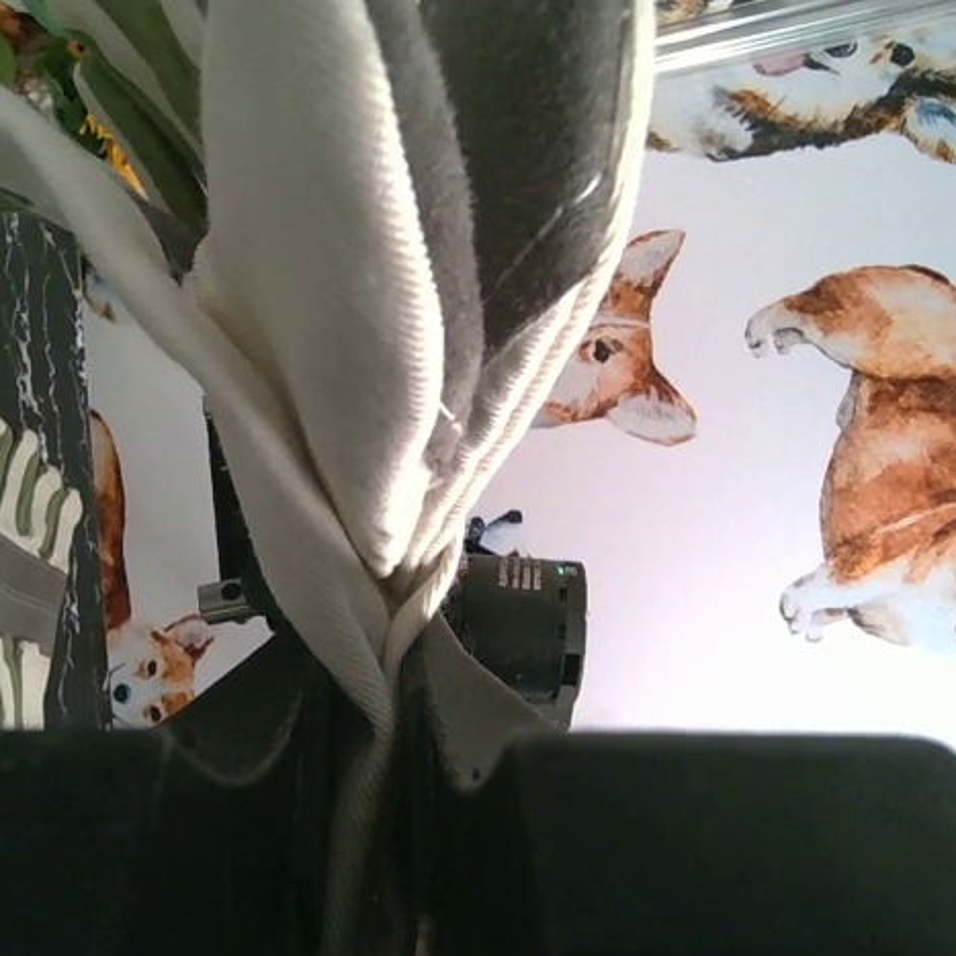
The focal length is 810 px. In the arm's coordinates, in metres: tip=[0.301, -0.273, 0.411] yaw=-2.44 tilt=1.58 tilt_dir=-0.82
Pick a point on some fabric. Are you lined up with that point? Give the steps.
Fabric: pixel (353, 514)
Where the gripper would land if lowered vertically: left of the picture
Gap right in the picture: about -0.047 m (measured parallel to the ground, though from here the point appears right of the landing spot)
Gap up in the picture: about -0.022 m
Picture right, in the arm's axes = (cos(yaw), sin(yaw)) = (cos(-2.44), sin(-2.44)) = (-0.764, -0.645)
Picture up, in the arm's axes = (-sin(yaw), cos(yaw)) = (0.645, -0.764)
Move = gap right * picture right + gap up * picture up = -0.047 * (-0.764, -0.645) + (-0.022) * (0.645, -0.764) = (0.022, 0.047) m
New position = tip + move = (0.301, -0.273) + (0.022, 0.047) = (0.323, -0.226) m
Length of the move = sqrt(0.022^2 + 0.047^2) = 0.052 m
Lined up (within 0.02 m)? 0.052 >= 0.02, so no
